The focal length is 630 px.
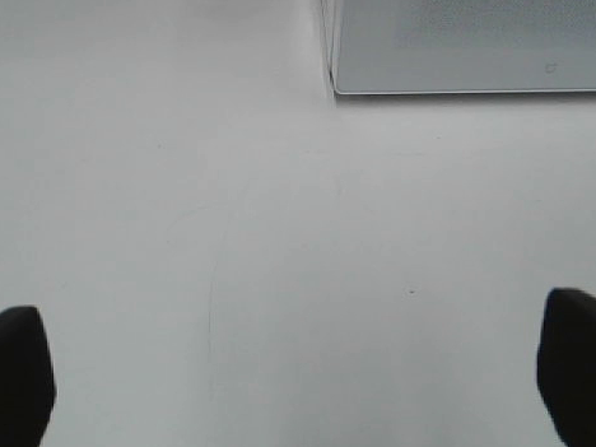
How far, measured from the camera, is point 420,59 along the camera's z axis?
488 mm

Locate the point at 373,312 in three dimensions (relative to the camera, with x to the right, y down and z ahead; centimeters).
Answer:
(4.8, 5.7, 40.0)

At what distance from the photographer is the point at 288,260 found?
1.393 ft

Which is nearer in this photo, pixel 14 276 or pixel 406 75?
pixel 14 276

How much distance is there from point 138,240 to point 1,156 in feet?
0.467

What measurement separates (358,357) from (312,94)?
249mm

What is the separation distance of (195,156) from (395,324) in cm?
20.5

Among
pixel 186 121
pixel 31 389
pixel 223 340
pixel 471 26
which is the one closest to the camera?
pixel 31 389

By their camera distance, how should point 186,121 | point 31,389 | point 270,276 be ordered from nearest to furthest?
point 31,389, point 270,276, point 186,121

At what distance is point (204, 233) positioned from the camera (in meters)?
0.438

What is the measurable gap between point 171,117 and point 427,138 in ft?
0.686

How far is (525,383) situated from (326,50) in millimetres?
322

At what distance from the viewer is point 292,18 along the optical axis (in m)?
0.614

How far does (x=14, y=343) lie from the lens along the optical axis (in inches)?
4.15

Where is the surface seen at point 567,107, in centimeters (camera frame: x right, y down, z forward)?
(22.6, -9.7, 52.9)

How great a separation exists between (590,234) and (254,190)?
24.0 centimetres

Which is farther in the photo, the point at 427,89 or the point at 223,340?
the point at 427,89

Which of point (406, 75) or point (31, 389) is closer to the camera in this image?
point (31, 389)

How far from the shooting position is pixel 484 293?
0.410 metres

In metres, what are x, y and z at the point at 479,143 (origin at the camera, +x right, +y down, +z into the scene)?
(0.144, -0.064, 0.501)

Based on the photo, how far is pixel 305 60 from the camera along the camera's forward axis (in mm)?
570

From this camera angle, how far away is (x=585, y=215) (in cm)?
45.3

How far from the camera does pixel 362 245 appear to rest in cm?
43.4
